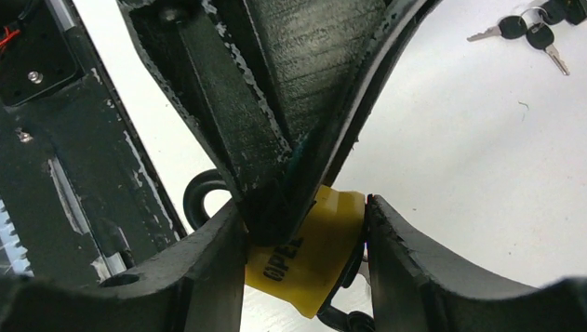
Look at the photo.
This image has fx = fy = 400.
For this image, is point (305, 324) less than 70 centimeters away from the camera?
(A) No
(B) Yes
B
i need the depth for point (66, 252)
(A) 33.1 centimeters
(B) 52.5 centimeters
A
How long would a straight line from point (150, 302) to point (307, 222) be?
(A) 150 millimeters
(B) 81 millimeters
B
